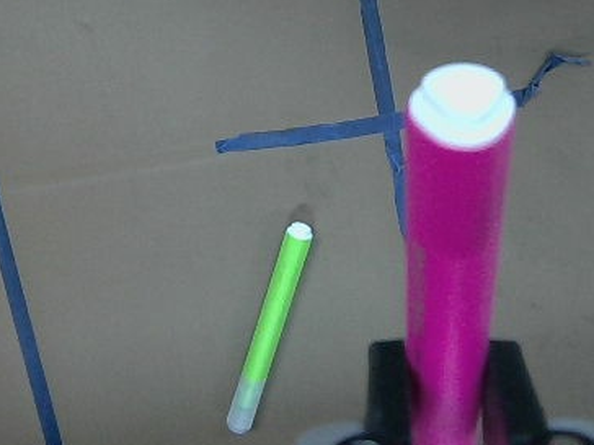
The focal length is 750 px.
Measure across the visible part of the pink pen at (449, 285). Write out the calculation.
Real size ≈ 1.4 cm
Edges: (408, 284), (493, 287)
Apparent size = √((493 − 408)² + (287 − 284)²) = 85 px
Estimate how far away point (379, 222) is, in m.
0.444
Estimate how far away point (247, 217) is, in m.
0.445
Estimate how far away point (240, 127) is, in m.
0.437
